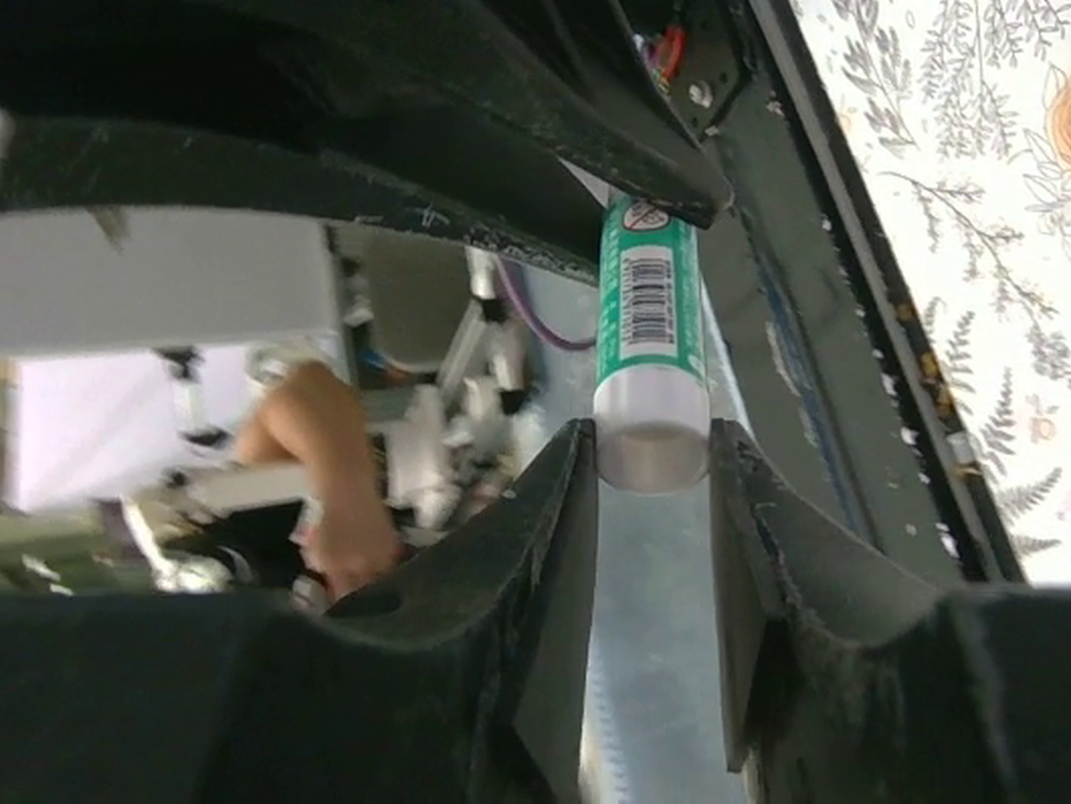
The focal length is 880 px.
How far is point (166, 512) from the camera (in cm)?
94.7
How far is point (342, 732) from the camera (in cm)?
3.6
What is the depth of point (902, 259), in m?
0.399
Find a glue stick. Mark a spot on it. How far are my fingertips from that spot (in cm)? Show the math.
Where the fingertips would meet: at (654, 436), depth ≈ 14.9 cm
Glue stick: at (653, 394), depth ≈ 13.6 cm
Ahead = object depth − fingertip depth = 13.6 − 14.9 = -1.3 cm
Right of the fingertips ≈ 0.0 cm
Down from the fingertips ≈ -0.8 cm
Total distance = √(ahead² + right² + down²) = √((-1.3)² + 0.0² + (-0.8)²) = 1.5 cm
